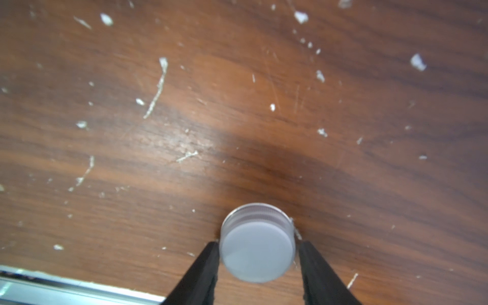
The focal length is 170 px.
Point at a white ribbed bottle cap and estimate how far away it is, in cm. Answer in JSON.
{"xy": [256, 231], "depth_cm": 8.4}
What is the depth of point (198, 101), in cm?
7.7
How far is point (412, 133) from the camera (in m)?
0.082
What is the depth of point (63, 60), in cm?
7.2
